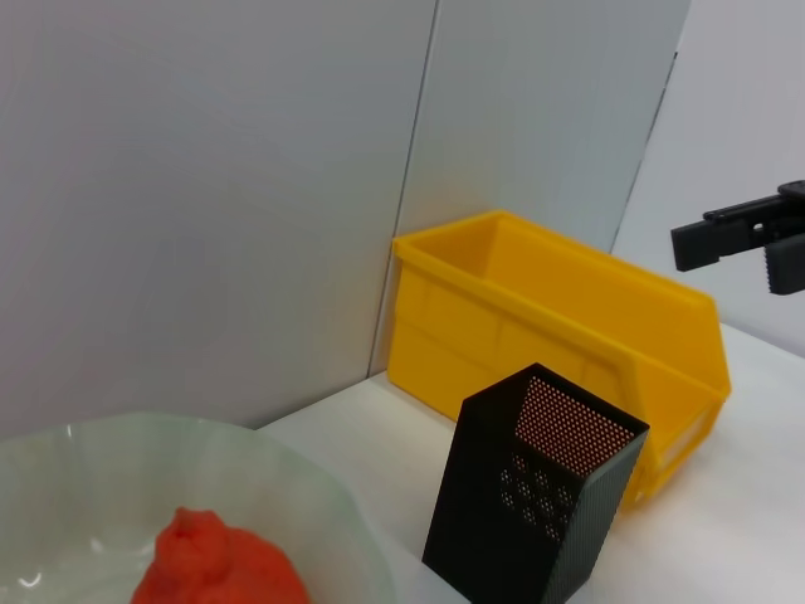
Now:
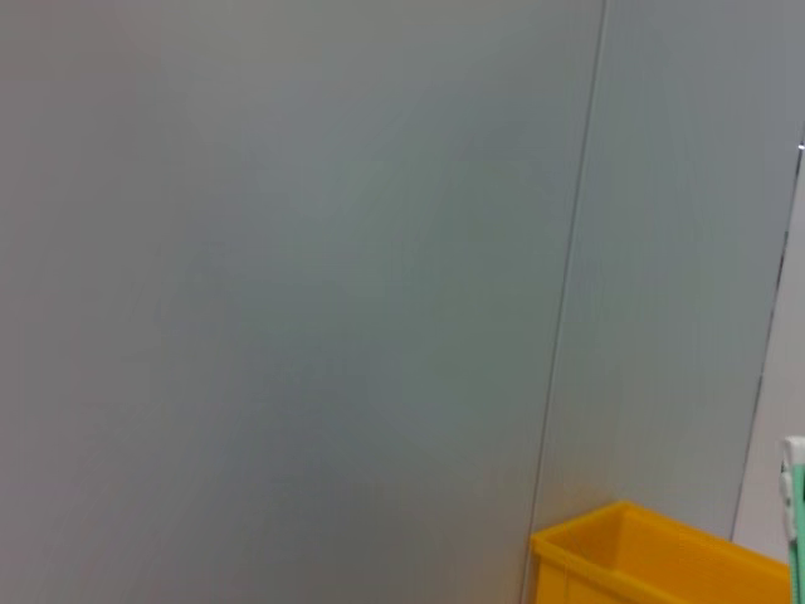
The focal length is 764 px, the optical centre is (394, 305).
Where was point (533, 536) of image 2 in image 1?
[396, 240]
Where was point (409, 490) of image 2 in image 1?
[244, 178]
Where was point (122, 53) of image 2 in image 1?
out of view
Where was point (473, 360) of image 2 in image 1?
[324, 24]
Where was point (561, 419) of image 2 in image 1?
[434, 113]
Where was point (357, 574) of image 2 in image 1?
[183, 268]
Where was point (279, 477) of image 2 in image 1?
[61, 146]
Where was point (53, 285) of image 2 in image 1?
out of view
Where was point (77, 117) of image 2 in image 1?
out of view
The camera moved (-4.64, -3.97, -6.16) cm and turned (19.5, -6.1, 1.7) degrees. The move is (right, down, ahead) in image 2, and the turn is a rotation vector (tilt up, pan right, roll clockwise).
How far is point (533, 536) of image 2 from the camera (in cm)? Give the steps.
Same point in image 1: (396, 240)
Lens distortion: small
Corrected for the turn = (396, 240) rotated by (-19.5, 6.1, -1.7) degrees = (482, 504)
Disparity in x = 482 − 533 = -51 px
Pixels from centre = 482 − 394 = 88 px
Depth = (focal length × move right − pixels from centre × move ahead) ÷ disparity = (764 × (-4.64) − 88 × (-6.16)) ÷ (-51) = (-3544.96 − (-542.08)) ÷ (-51) = -3002.88 ÷ (-51) = 58.9 cm
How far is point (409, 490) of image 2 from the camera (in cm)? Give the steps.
Same point in image 1: (244, 178)
Lens distortion: small
Corrected for the turn = (244, 178) rotated by (-19.5, 6.1, -1.7) degrees = (328, 444)
Disparity in x = 328 − 409 = -81 px
Pixels from centre = 328 − 394 = -66 px
Depth = (focal length × move right − pixels from centre × move ahead) ÷ disparity = (764 × (-4.64) − (-66) × (-6.16)) ÷ (-81) = (-3544.96 − 406.56) ÷ (-81) = -3951.52 ÷ (-81) = 48.8 cm
